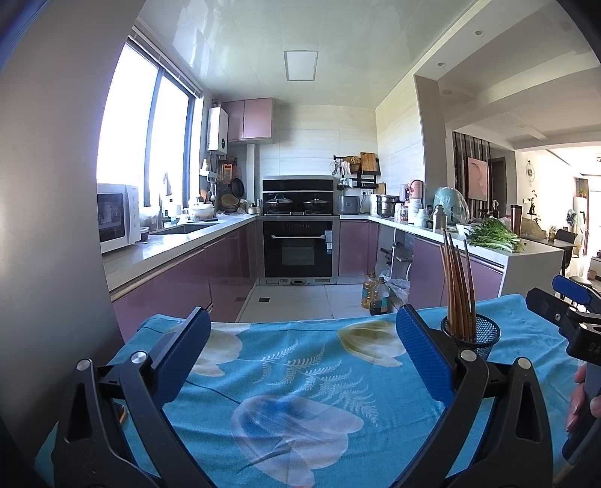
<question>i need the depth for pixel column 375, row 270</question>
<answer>The camera is 91.6 inches from pixel column 375, row 270.</answer>
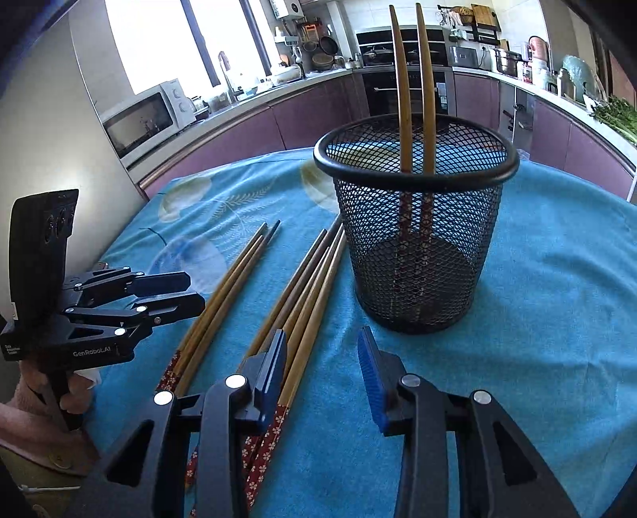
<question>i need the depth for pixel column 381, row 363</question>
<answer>The camera is 3.5 inches from pixel column 381, row 363.</answer>
